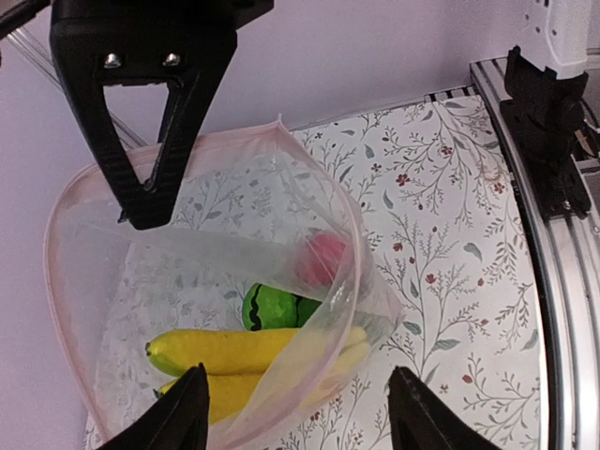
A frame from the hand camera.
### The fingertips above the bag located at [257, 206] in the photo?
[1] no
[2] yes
[1]

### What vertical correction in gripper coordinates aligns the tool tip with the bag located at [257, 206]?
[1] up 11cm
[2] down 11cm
[2]

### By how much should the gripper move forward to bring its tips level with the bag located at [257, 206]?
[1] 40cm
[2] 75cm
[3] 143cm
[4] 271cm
[1]

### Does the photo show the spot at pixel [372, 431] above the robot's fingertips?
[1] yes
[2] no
[2]

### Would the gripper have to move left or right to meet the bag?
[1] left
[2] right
[1]

